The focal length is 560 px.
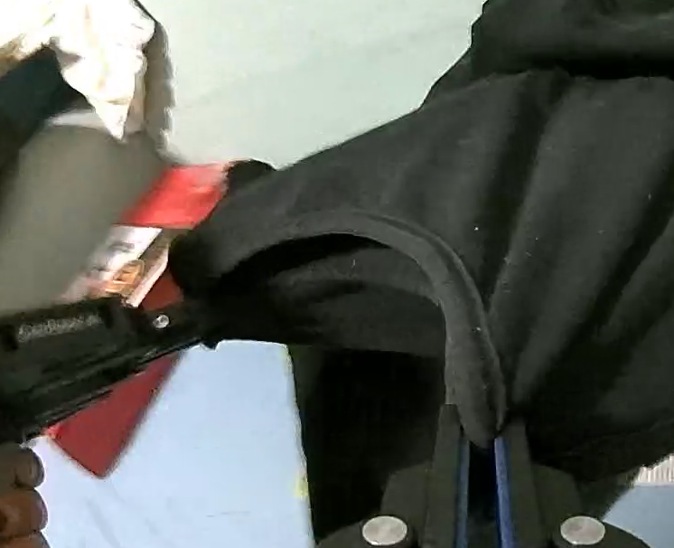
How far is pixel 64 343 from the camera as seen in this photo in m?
0.156

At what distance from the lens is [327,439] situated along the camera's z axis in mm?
319

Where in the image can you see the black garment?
(648, 222)

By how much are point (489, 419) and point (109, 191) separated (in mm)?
667

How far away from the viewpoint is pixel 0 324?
144 millimetres

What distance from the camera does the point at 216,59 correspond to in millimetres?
562

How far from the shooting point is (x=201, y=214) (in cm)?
56.2

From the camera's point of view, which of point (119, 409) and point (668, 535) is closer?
point (668, 535)

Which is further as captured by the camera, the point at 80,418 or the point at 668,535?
the point at 80,418

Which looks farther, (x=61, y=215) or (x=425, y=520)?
(x=61, y=215)

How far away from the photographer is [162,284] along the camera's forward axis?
0.518 metres

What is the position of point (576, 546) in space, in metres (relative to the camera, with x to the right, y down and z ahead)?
(0.034, 0.041, 0.071)

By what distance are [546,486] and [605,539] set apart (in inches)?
0.81

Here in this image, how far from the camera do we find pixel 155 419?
1.591 ft

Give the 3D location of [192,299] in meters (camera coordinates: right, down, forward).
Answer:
(-0.064, 0.011, 0.240)

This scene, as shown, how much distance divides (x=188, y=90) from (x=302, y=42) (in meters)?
0.190

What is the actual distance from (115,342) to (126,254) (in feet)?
1.420

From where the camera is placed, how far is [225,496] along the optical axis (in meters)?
0.383
